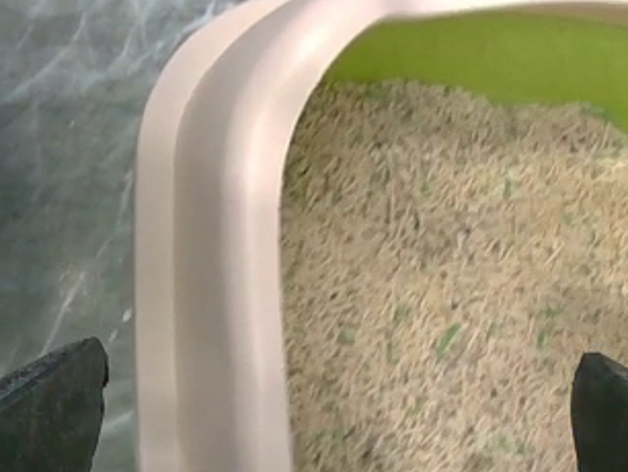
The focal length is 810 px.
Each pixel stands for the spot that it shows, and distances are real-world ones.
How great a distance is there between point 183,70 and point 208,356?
10.1 centimetres

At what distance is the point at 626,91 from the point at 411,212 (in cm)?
11.3

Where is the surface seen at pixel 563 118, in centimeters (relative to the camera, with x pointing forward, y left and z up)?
(38.7, -12.2, 5.7)

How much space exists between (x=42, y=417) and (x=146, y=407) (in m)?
0.13

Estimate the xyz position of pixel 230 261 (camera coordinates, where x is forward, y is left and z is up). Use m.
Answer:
(0.213, 0.021, -0.007)

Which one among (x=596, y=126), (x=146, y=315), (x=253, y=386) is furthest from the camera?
(x=596, y=126)

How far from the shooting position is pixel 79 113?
34.6cm

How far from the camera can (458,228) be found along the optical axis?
1.200 ft

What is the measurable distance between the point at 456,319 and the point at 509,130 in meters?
0.10

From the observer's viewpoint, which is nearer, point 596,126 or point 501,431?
point 501,431

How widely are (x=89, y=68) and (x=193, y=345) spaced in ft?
0.53

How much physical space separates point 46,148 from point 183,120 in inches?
4.05

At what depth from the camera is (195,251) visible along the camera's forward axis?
23.9 cm

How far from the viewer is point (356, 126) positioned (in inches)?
13.82

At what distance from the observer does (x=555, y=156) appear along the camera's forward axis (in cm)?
38.4

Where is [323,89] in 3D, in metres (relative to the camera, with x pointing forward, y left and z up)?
(0.347, -0.004, 0.062)

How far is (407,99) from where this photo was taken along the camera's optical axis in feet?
1.19

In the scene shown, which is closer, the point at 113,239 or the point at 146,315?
the point at 146,315

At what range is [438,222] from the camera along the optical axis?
0.36 meters

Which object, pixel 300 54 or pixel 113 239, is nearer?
pixel 300 54

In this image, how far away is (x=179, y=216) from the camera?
25.8 cm

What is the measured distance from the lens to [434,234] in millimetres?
361

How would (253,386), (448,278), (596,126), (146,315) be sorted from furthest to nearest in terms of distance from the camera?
(596,126) → (448,278) → (146,315) → (253,386)
